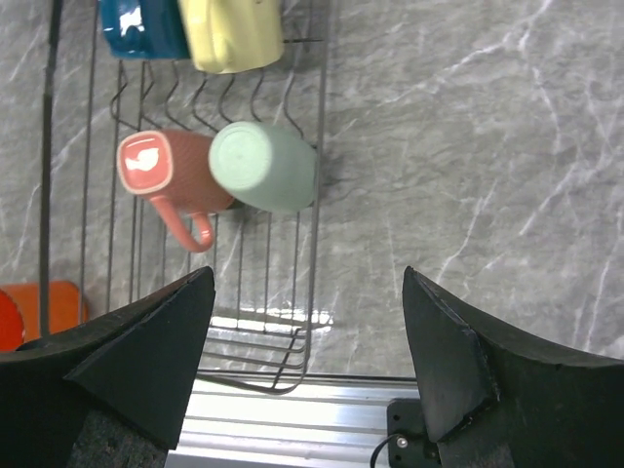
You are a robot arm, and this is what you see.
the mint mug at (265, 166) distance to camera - 27.9 centimeters
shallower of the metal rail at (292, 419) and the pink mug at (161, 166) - The pink mug
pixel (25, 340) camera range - 38.9 centimeters
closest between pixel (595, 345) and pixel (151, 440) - Pixel (151, 440)
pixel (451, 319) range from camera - 9.3 centimeters
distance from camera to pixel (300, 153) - 32.8 centimeters
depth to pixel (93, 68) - 46.8 centimeters
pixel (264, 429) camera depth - 41.5 centimeters
